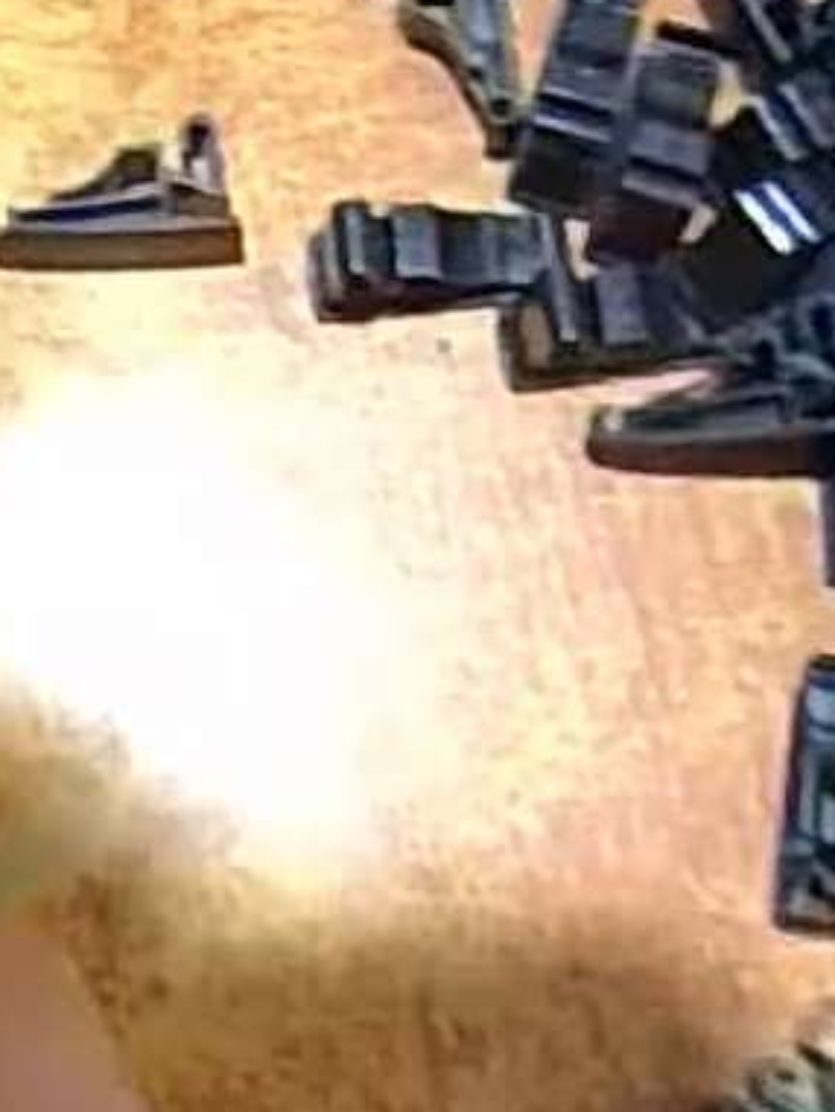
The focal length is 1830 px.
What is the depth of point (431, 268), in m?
0.210
